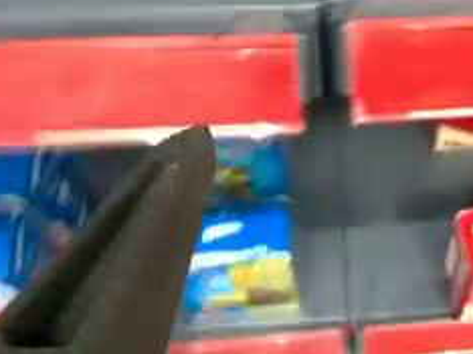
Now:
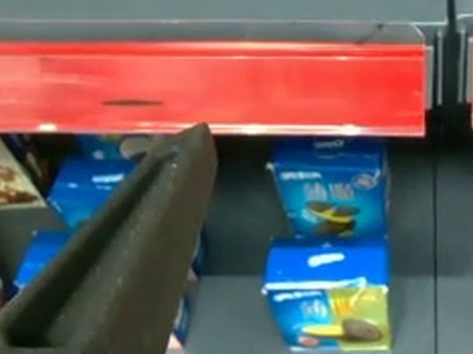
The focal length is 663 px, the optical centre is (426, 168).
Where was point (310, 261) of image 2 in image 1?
[207, 232]
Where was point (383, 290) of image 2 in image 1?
[285, 256]
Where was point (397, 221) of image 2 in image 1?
[299, 173]
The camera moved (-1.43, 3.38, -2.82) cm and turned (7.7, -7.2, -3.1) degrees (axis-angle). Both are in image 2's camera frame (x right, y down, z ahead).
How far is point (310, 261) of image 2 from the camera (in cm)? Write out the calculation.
In image 1: (207, 232)
Lens distortion: small
With the camera's turn undone = (207, 232) rotated by (-7.7, 7.2, 3.1) degrees = (287, 310)
Shift in y = 310 - 261 = 49 px
Pixels from centre = 310 - 168 = 142 px
Depth = (focal length · move down - pixels from centre · move ahead) / shift = (663 · 3.38 - 142 · (-2.82)) / 49 = (2240.94 - (-400.44)) / 49 = 2641.38 / 49 = 53.9 cm
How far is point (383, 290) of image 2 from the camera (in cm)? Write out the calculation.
In image 1: (285, 256)
Lens distortion: small
With the camera's turn undone = (285, 256) rotated by (-7.7, 7.2, 3.1) degrees = (361, 341)
Shift in y = 341 - 290 = 51 px
Pixels from centre = 341 - 168 = 173 px
Depth = (focal length · move down - pixels from centre · move ahead) / shift = (663 · 3.38 - 173 · (-2.82)) / 51 = (2240.94 - (-487.86)) / 51 = 2728.8 / 51 = 53.5 cm
